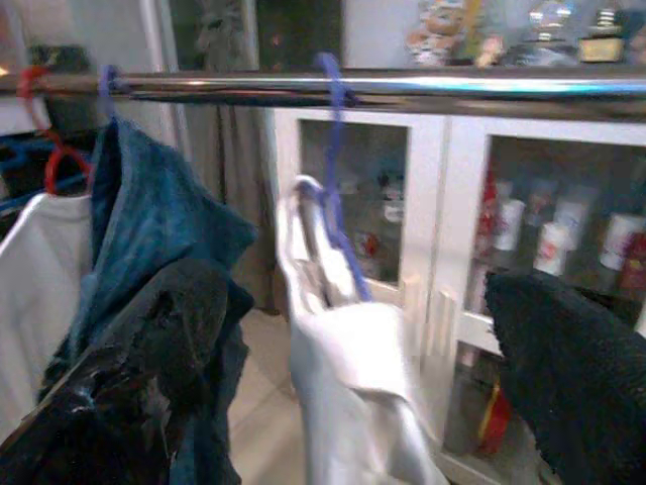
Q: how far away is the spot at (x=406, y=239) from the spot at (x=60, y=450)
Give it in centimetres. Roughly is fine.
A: 74 centimetres
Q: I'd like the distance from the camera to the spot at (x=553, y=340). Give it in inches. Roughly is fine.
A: 3 inches
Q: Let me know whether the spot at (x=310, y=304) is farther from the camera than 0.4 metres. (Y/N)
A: N
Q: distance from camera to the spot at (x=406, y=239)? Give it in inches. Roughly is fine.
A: 30 inches
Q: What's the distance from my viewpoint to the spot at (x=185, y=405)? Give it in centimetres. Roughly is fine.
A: 8 centimetres
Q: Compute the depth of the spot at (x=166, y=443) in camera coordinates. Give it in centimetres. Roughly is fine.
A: 7 centimetres
